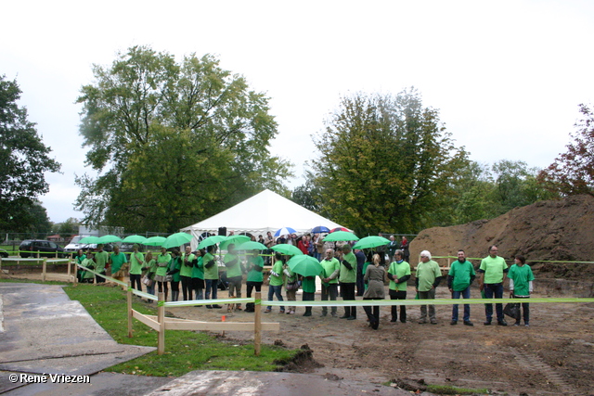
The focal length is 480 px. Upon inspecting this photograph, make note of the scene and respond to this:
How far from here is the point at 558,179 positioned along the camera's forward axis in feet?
93.6

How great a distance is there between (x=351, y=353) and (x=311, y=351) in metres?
0.86

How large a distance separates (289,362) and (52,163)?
37.6m

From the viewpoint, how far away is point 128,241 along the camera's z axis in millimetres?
17594

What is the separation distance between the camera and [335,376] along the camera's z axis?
654cm

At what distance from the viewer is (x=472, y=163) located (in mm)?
74625

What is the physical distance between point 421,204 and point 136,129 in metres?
23.2

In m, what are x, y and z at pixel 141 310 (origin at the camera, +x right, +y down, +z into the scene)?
(-4.06, 2.93, 12.50)

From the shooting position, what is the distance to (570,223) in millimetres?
21062

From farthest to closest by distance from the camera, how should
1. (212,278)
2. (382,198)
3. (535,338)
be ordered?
(382,198) > (212,278) > (535,338)

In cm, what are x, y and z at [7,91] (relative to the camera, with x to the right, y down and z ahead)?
(-2197, -811, 3638)

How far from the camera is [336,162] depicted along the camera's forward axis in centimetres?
3528

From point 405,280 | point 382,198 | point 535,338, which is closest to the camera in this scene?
point 535,338

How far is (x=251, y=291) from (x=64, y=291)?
6918mm

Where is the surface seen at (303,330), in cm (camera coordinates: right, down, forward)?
(13, 294, 1060)

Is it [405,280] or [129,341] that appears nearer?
[129,341]

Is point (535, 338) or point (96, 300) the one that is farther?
point (96, 300)

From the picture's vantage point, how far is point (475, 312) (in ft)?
43.8

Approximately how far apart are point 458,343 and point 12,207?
38004mm

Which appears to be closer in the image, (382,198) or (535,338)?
(535,338)

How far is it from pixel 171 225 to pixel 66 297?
22.7 m

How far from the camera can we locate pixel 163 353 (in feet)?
24.9

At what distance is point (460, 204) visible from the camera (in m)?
56.0
